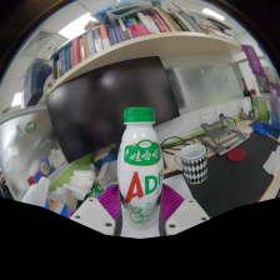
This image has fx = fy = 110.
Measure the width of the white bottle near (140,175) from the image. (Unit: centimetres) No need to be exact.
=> 5 centimetres
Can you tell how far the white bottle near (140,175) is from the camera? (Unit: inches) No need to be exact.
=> The camera is 4 inches from the white bottle near (140,175).
